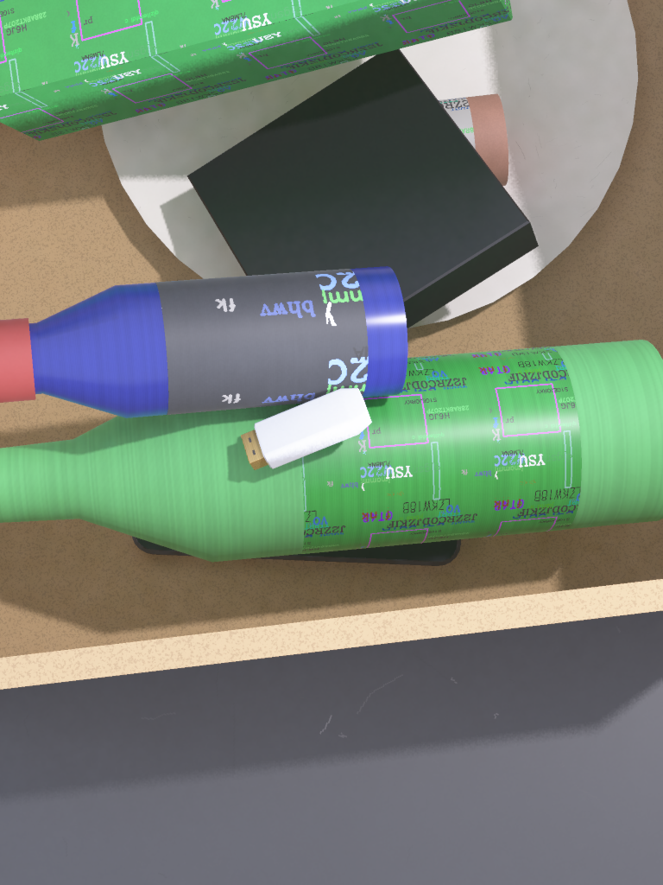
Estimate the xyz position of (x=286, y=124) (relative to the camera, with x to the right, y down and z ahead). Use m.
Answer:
(-0.020, -0.143, 0.678)

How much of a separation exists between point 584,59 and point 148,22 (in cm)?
23.5

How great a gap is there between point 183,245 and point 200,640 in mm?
273

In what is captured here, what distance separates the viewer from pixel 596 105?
72.3cm

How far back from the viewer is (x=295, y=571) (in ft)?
2.329

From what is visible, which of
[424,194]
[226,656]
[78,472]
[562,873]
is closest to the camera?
[226,656]

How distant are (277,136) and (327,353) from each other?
16.7 cm

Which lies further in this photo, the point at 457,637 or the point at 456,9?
the point at 457,637

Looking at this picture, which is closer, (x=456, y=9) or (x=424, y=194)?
(x=456, y=9)

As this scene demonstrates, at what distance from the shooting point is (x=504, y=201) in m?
0.625

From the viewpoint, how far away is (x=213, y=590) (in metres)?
0.709

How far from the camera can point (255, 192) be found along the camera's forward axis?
2.191 ft

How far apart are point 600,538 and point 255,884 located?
0.226 metres

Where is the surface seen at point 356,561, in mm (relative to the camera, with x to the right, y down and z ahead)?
(12, 55, 703)

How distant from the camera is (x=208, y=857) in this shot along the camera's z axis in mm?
695

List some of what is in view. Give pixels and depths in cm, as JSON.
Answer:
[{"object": "plug", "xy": [306, 429], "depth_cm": 55.4}]

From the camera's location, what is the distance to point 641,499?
0.604m

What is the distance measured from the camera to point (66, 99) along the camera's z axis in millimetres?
633
